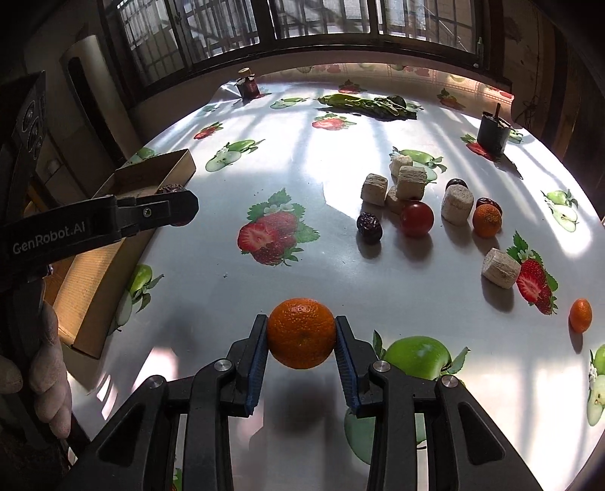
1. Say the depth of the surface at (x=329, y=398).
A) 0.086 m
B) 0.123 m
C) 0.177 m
B
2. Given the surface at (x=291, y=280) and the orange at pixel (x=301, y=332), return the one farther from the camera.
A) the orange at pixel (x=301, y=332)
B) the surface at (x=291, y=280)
B
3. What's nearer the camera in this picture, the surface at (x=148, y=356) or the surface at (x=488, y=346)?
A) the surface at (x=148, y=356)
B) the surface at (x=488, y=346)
B
